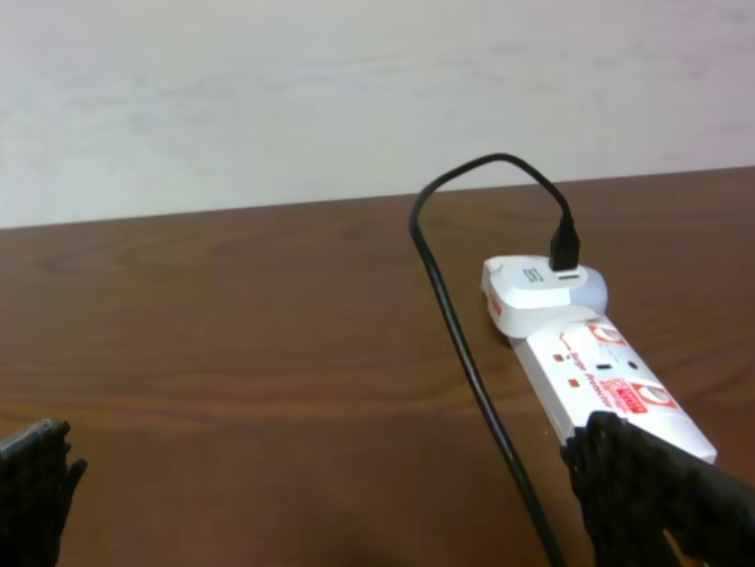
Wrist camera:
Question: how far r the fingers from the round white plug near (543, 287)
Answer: The round white plug near (543, 287) is 28.0 cm away.

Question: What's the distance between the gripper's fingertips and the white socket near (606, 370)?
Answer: 27.3 cm away.

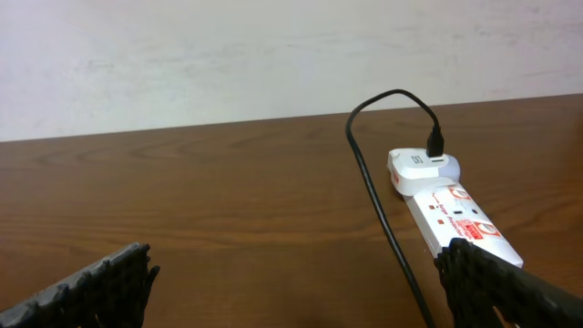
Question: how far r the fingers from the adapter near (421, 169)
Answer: The adapter near (421, 169) is 27.7 cm away.

